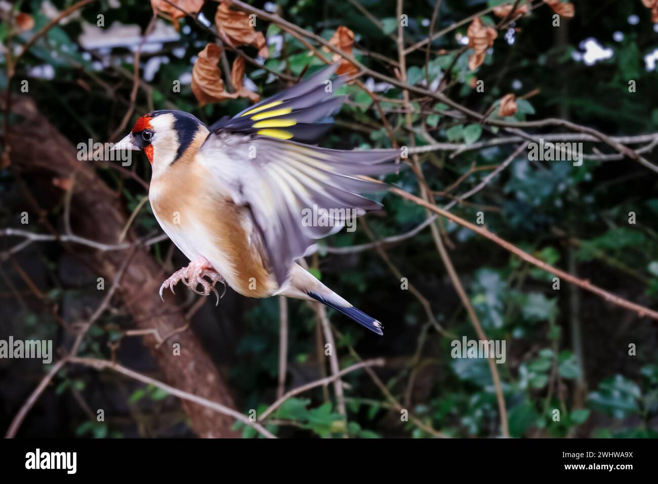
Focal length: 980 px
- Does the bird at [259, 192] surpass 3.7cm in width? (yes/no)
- yes
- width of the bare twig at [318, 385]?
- 0.3cm
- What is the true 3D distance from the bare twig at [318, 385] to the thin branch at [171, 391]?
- 7.3cm
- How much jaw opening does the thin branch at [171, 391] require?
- 0.3cm
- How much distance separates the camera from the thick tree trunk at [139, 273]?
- 60.2cm
